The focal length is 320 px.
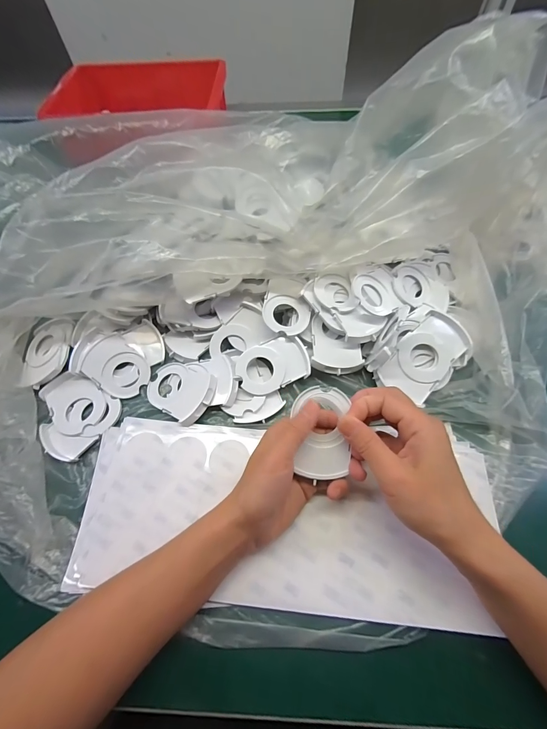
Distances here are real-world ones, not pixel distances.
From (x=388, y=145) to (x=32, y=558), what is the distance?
0.53 metres

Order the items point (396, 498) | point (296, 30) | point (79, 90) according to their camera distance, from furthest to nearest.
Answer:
1. point (296, 30)
2. point (79, 90)
3. point (396, 498)

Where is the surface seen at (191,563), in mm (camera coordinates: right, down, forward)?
(-60, 146, 232)

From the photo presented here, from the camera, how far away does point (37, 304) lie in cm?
34.0

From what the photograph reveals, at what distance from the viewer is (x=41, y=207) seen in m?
0.33

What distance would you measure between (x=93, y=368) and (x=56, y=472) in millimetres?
113

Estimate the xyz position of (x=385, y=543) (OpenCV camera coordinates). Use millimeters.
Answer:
(95, 152, 269)

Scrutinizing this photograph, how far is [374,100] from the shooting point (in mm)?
320

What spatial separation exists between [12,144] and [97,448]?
1.152ft

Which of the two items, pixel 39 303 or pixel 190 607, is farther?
pixel 39 303

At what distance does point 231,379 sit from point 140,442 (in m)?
0.11

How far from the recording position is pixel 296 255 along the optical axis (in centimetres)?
35.5

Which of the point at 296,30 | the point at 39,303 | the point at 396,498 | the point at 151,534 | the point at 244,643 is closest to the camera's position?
the point at 396,498

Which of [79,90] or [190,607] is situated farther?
[79,90]

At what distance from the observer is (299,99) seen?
35.50 inches

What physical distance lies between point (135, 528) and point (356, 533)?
0.20 m

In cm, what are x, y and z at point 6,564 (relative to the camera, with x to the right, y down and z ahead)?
(-22.6, 16.9, 26.7)

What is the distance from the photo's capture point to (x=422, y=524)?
0.700 feet

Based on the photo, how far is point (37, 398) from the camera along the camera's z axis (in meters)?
0.35

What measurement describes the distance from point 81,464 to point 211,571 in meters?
0.18

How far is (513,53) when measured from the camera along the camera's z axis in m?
0.32

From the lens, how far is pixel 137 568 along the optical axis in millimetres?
236
